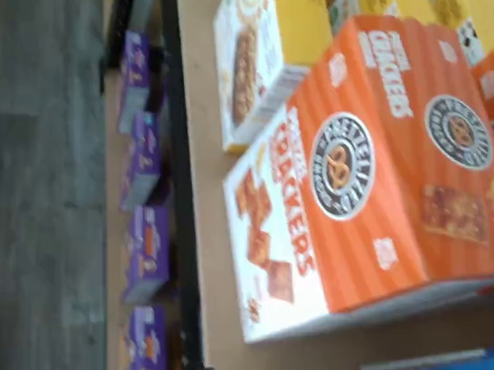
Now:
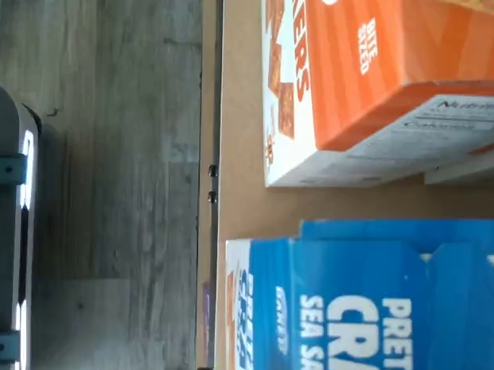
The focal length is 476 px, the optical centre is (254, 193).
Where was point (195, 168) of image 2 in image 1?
[99, 327]
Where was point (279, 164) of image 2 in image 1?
[270, 323]
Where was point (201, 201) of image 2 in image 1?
[110, 365]
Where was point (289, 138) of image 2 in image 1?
[287, 302]
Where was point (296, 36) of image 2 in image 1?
[292, 230]
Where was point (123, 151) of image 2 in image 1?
[19, 319]
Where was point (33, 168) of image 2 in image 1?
out of view
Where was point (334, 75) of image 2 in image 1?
[348, 265]
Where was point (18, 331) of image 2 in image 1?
out of view
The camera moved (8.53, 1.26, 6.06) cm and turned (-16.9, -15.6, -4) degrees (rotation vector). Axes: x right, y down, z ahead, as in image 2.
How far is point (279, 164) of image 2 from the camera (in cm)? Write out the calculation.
In image 1: (270, 323)
Lens distortion: small
With the camera's turn undone = (270, 323) rotated by (16.9, 15.6, 4) degrees = (398, 187)
Parallax in x = 398 − 279 = 119 px
Pixels from centre = 398 − 254 = 144 px
Depth = (focal length × move right − pixels from centre × move ahead) / parallax = (476 × 8.53 − 144 × 6.06) / 119 = (4060.28 − 872.64) / 119 = 3187.64 / 119 = 26.8 cm
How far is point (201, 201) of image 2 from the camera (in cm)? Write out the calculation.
In image 1: (110, 365)
Lens distortion: small
With the camera's turn undone = (110, 365) rotated by (16.9, 15.6, 4) degrees = (243, 208)
Parallax in x = 243 − 201 = 42 px
Pixels from centre = 243 − 254 = -11 px
Depth = (focal length × move right − pixels from centre × move ahead) / parallax = (476 × 8.53 − (-11) × 6.06) / 42 = (4060.28 − (-66.66)) / 42 = 4126.94 / 42 = 98.3 cm
